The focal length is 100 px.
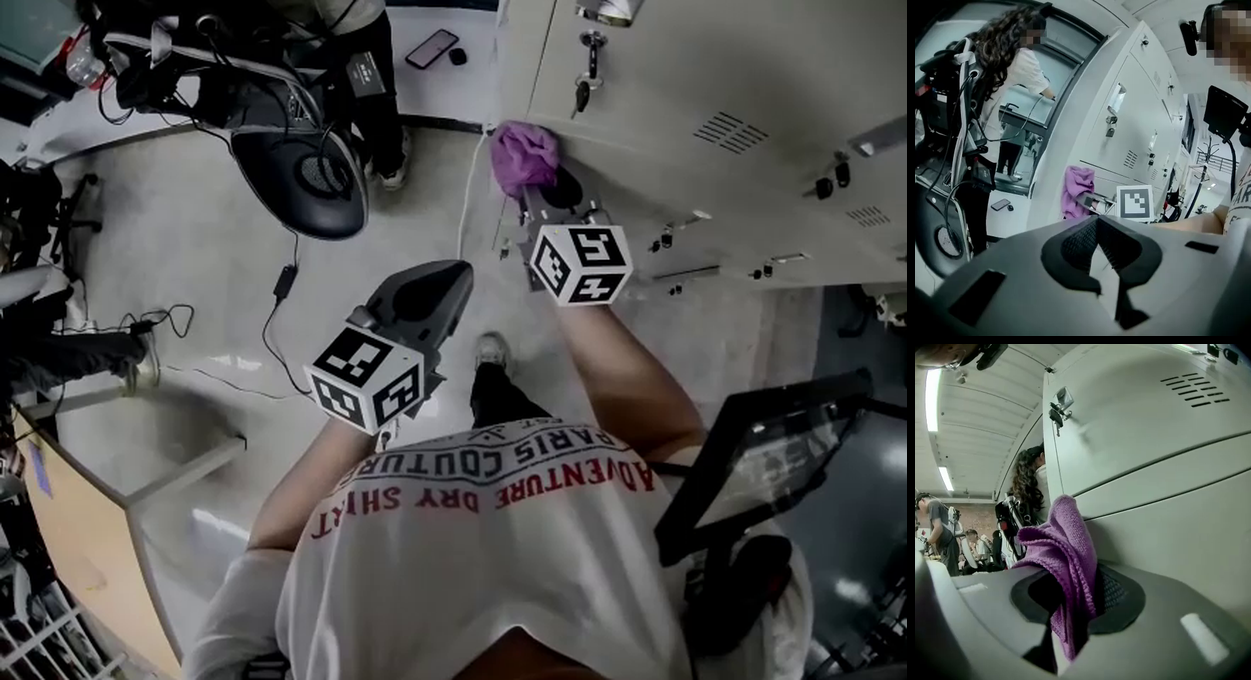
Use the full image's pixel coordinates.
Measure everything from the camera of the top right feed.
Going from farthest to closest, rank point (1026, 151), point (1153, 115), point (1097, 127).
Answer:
point (1026, 151) > point (1153, 115) > point (1097, 127)

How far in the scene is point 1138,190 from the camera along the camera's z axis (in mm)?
155

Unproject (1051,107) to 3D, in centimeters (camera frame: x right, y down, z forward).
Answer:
(-30.2, -55.9, 83.2)

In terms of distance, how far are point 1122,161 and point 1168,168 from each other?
24.06 inches

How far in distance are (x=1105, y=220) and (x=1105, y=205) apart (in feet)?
0.316

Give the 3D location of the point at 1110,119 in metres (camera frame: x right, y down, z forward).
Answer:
(0.075, -0.135, 0.250)

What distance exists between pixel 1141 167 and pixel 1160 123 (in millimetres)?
270

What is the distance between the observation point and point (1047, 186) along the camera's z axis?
355 millimetres

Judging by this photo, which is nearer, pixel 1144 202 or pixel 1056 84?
pixel 1144 202

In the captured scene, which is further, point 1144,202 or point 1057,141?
point 1057,141

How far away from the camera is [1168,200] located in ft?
5.522

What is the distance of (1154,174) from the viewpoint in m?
0.511

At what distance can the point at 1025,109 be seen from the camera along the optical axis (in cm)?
75.4

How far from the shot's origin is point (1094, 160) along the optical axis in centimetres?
28.3

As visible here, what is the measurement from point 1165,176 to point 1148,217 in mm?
608

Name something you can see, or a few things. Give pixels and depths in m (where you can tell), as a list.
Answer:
- cloth (1077, 190): 0.215 m
- person (1015, 71)
- lockers (1129, 125): 0.304 m

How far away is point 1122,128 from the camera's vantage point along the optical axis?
29.5cm

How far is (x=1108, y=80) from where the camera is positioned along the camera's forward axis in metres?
0.223
